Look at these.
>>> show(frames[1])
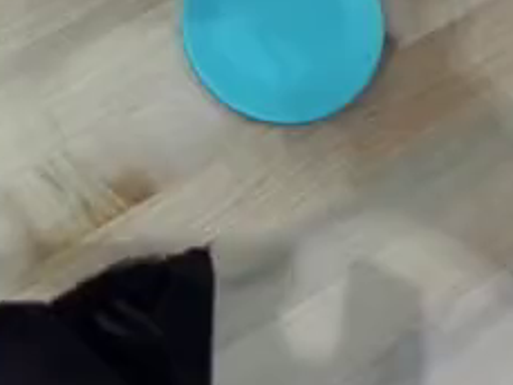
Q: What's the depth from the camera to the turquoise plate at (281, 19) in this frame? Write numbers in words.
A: forty-six centimetres
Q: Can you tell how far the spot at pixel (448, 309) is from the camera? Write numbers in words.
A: forty-six centimetres
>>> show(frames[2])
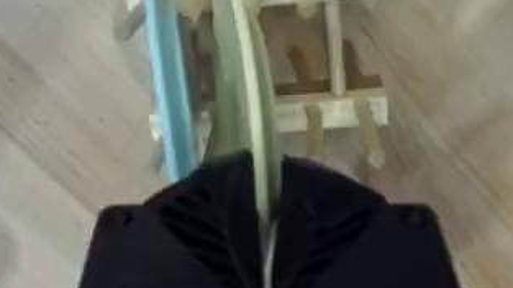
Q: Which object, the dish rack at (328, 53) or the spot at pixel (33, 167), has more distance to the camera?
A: the spot at pixel (33, 167)
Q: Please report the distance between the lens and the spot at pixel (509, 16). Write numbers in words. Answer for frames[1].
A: forty-nine centimetres
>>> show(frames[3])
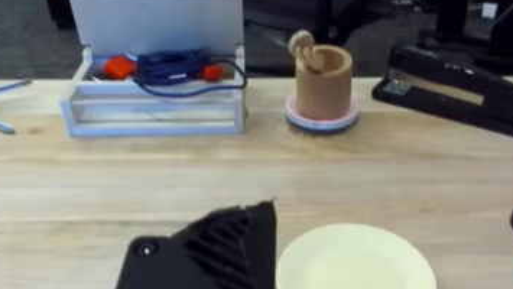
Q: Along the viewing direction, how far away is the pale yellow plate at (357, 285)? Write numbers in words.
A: thirty-seven centimetres
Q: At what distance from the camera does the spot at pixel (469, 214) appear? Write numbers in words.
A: forty-four centimetres
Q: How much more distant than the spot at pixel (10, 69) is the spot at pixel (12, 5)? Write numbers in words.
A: eighty-three centimetres
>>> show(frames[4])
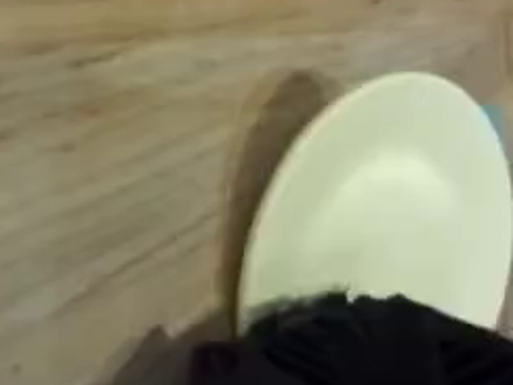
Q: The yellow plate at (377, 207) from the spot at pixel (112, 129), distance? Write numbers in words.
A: nine centimetres
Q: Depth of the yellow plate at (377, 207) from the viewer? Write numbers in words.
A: twenty-one centimetres
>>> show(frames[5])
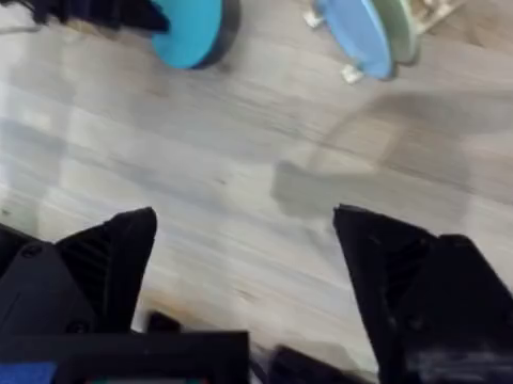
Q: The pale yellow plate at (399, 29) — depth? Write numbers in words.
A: thirty-one centimetres
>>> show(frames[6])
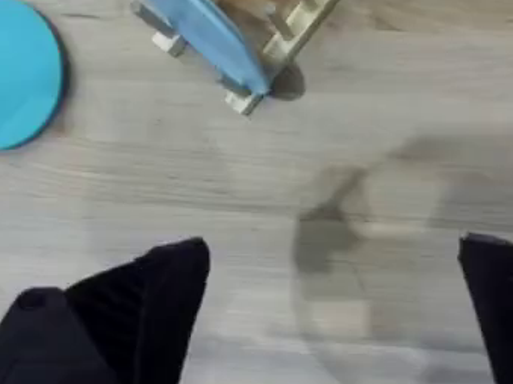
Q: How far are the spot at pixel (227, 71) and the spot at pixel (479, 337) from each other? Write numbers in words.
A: twenty-six centimetres
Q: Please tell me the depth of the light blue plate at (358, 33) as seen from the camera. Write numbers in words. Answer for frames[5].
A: thirty-four centimetres
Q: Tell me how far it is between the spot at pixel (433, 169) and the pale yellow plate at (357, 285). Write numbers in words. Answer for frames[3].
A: seventeen centimetres
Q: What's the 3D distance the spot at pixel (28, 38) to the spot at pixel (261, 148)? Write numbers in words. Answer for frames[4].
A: eight centimetres
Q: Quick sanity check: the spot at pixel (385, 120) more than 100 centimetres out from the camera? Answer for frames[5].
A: nope
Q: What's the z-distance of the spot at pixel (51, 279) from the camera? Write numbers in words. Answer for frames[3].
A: thirty-nine centimetres
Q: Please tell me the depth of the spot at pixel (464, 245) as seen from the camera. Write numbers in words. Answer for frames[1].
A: forty-seven centimetres
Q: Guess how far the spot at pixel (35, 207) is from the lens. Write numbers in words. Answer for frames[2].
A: thirty-six centimetres
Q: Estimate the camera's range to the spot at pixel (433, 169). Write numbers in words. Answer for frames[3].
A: fifty centimetres
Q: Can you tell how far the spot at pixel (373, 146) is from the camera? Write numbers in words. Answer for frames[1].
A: forty-seven centimetres
